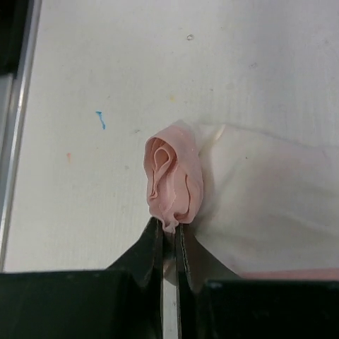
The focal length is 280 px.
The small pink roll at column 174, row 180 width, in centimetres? 2.8 cm
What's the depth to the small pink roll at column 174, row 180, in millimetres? 138 mm
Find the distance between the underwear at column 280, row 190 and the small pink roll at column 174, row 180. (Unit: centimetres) 5.2 cm
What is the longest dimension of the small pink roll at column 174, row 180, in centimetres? 5.0 cm
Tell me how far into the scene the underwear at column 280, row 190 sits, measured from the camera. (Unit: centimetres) 13.5 cm
